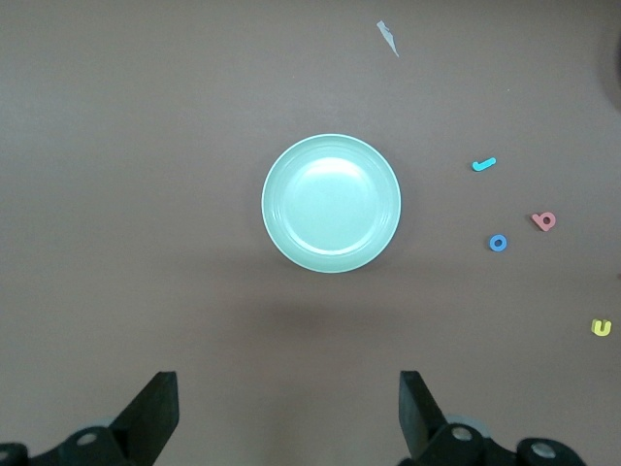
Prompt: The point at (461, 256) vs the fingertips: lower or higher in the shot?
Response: higher

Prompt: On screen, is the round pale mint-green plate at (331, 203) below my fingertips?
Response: no

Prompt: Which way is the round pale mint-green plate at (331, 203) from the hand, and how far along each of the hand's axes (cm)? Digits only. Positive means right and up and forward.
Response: (3.6, 7.7, 39.9)

